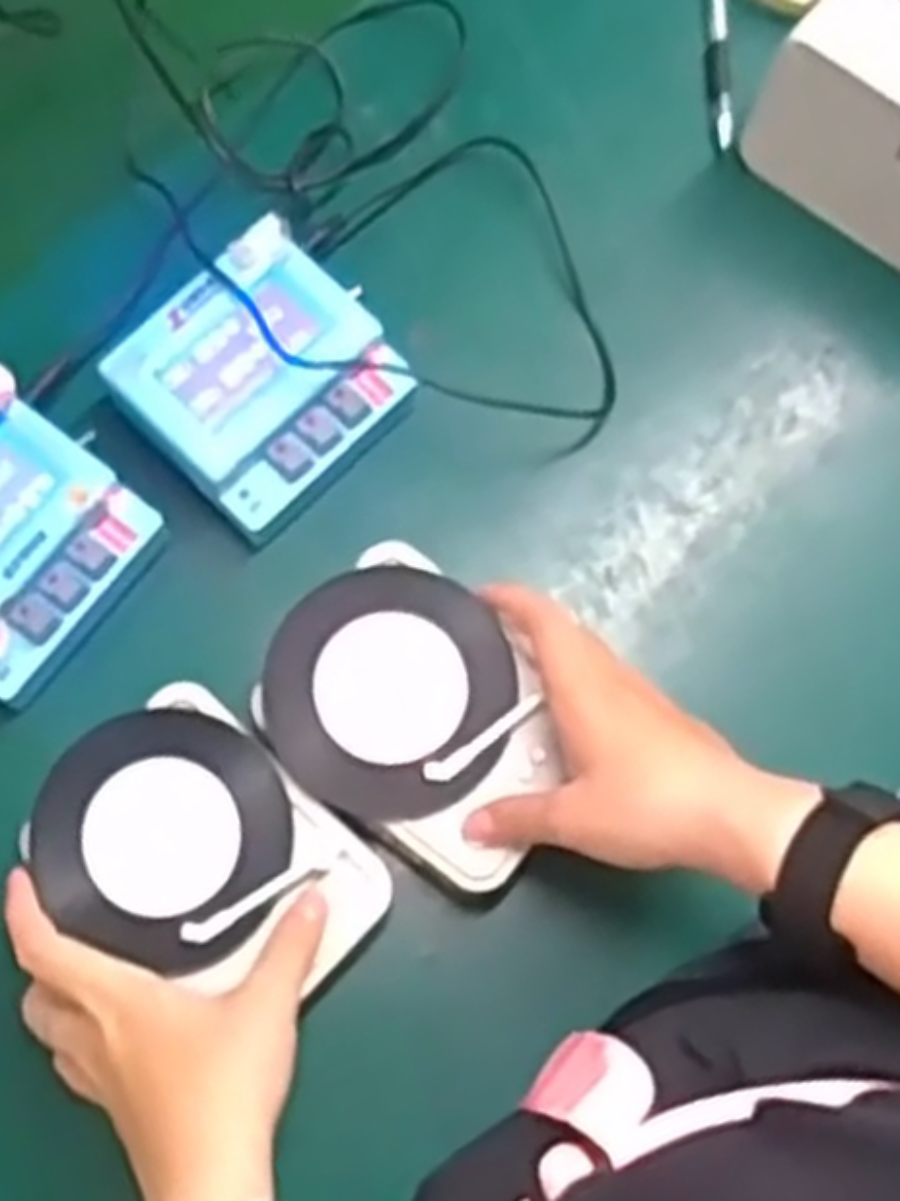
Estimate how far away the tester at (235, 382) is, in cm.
65.3
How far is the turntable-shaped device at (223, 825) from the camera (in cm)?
57.3
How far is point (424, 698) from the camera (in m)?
0.585
